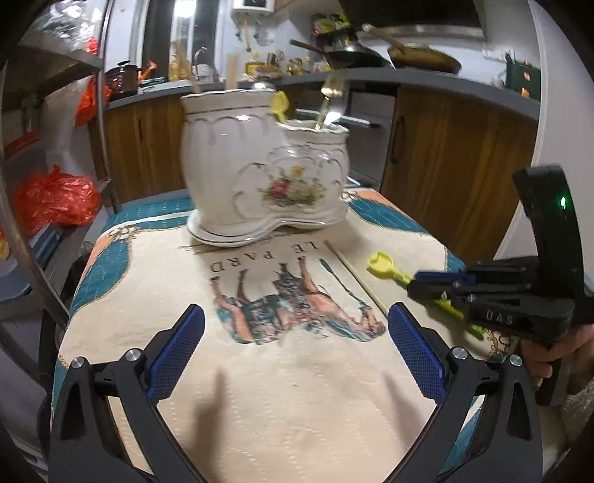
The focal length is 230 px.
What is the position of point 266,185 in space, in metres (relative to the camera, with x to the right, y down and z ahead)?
(-0.024, -0.051, 0.195)

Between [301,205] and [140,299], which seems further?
[301,205]

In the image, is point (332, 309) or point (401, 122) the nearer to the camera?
point (332, 309)

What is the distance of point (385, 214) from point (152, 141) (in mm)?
1427

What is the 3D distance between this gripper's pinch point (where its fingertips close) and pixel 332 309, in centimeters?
5.5

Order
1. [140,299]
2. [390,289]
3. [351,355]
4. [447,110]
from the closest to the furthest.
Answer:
[351,355] < [140,299] < [390,289] < [447,110]

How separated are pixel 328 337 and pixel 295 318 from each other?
0.028 m

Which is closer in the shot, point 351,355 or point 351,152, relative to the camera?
point 351,355

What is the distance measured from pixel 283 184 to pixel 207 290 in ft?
0.380

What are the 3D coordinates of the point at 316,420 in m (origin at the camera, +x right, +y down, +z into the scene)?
(0.013, 0.101, 0.101)

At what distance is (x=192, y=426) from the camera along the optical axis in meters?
0.089

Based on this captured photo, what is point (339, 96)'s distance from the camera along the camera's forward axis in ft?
0.781

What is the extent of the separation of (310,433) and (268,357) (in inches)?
2.31

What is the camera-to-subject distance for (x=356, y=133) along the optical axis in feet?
2.350

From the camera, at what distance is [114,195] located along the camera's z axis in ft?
1.986

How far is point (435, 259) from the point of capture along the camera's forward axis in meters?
0.229

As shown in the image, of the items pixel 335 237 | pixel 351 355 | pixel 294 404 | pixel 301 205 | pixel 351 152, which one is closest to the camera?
pixel 294 404

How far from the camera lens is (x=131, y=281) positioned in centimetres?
17.6

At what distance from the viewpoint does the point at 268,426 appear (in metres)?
0.097

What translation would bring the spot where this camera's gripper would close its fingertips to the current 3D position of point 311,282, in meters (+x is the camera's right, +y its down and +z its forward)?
(0.016, -0.001, 0.067)

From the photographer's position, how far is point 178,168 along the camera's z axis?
1306mm

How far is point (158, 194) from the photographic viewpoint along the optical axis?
132.9 cm

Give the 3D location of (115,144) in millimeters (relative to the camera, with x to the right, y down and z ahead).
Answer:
(-1108, -616, 998)

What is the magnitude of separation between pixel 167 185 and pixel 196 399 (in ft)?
5.036

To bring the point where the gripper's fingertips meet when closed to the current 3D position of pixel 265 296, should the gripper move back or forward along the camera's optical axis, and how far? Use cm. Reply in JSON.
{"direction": "forward", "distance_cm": 5.0}

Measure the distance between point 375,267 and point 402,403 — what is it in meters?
0.130

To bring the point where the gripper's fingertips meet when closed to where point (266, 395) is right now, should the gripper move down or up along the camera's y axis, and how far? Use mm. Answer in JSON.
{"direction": "down", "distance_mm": 55}
